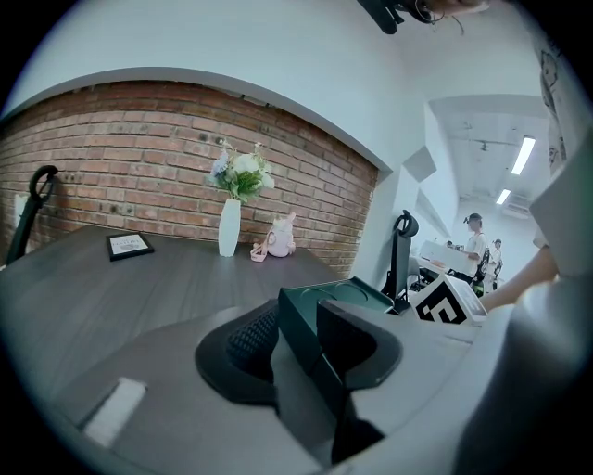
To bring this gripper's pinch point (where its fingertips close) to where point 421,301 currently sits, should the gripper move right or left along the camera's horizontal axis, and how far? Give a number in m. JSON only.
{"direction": "right", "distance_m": 0.143}

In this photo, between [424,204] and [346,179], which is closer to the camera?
[346,179]

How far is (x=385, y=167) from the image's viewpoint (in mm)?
835

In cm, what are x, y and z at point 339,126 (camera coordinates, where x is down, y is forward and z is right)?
(-52.4, 56.1, 19.6)

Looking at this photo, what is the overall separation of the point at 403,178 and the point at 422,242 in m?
1.826

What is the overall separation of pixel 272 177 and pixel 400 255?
2.867 feet

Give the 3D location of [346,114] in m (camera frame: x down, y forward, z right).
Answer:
(-0.610, 0.557, 0.243)

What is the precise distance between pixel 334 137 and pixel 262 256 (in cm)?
77.1

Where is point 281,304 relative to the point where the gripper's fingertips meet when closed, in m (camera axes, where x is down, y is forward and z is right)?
(0.082, 0.143, -0.042)

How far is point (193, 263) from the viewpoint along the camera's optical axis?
1.223 feet

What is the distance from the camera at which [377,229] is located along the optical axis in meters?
0.951

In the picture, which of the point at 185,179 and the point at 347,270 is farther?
the point at 347,270

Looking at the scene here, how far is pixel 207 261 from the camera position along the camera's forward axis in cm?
41.1

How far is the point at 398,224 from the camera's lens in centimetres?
88.8

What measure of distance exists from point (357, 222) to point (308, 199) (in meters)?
0.465

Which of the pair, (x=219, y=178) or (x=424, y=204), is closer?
(x=219, y=178)

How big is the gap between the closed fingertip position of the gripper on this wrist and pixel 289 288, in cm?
17.9

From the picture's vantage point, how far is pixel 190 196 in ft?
1.605

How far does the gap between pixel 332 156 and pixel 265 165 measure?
0.514m

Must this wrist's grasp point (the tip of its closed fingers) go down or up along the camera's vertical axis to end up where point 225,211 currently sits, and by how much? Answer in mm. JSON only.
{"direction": "up", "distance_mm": 133}

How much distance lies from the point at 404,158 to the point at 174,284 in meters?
1.325

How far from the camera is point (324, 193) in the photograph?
0.792 metres

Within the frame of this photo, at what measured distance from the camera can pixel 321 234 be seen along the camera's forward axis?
86.3 cm

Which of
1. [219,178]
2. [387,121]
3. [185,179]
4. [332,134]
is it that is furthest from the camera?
[387,121]

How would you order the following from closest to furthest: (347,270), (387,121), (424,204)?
(387,121) → (347,270) → (424,204)

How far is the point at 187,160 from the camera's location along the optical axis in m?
0.441

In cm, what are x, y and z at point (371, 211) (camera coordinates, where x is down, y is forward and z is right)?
(-18.7, 101.5, 56.5)
